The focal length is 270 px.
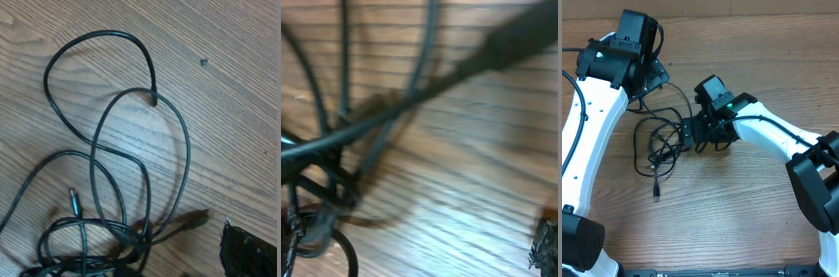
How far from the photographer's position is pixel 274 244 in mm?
366

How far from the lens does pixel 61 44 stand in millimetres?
301

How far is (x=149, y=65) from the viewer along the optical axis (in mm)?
327

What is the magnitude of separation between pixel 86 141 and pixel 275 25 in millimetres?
280

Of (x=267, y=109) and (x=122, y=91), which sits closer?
(x=122, y=91)

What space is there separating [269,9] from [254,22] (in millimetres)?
26

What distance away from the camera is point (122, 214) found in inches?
12.41

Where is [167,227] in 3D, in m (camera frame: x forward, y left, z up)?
(0.330, -0.033, -0.107)

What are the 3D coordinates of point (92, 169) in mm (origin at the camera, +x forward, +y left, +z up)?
(305, 53, -36)

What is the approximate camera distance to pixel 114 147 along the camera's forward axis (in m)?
0.315

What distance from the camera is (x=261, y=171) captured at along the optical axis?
0.363 metres

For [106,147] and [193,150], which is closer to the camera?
[106,147]

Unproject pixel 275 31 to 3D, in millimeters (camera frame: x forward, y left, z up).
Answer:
(371, -169, 135)

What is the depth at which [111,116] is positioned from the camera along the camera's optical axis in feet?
1.032

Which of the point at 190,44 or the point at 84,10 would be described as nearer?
the point at 84,10

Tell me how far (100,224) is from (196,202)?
120 millimetres

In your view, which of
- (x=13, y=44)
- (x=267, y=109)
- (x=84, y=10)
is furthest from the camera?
(x=267, y=109)

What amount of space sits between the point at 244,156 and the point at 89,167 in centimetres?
19.2

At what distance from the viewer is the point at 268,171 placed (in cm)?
36.5

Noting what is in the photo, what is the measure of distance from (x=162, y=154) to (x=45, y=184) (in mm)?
141

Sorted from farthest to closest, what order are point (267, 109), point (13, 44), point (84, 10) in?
point (267, 109)
point (84, 10)
point (13, 44)

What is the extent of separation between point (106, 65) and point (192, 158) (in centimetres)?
15.1

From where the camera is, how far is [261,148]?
36.3 cm
